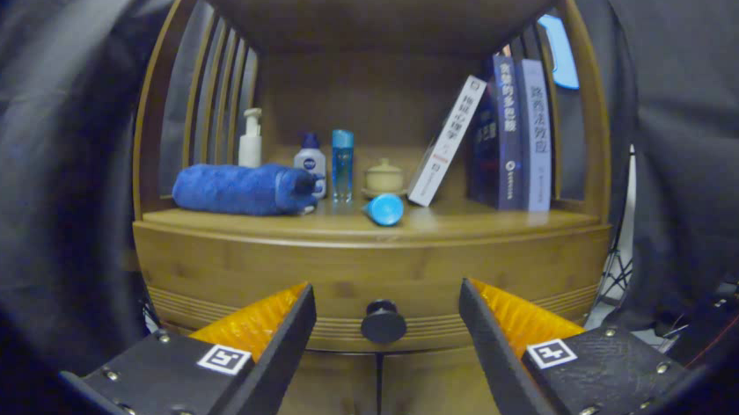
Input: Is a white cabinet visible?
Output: no
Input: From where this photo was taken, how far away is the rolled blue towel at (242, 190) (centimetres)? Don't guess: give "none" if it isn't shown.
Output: The photo places the rolled blue towel at (242, 190) at a depth of 30.7 centimeters.
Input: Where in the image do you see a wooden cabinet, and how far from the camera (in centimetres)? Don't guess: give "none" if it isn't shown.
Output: (171, 112), 58.0 centimeters
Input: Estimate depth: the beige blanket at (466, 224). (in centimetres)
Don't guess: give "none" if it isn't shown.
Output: none
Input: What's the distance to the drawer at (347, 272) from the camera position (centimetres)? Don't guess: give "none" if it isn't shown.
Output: The depth of the drawer at (347, 272) is 25.2 centimeters.
